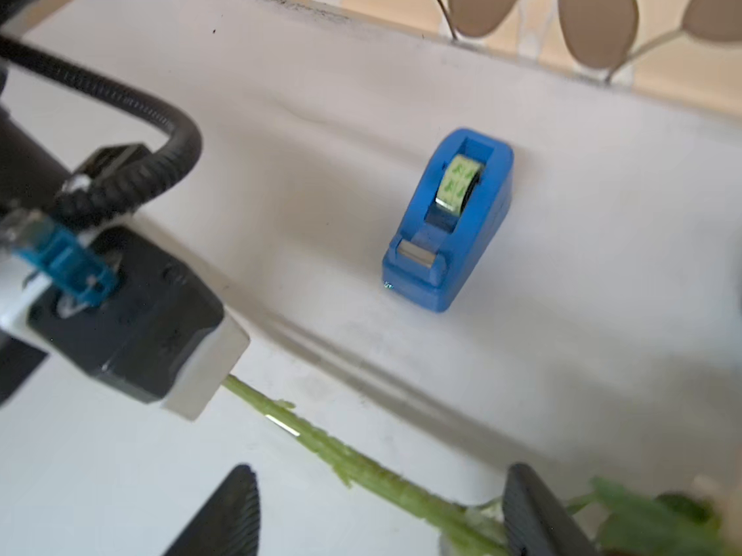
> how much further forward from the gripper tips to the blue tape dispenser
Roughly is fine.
Approximately 21 cm.
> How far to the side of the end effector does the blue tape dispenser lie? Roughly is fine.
Best guess: 5 cm right.
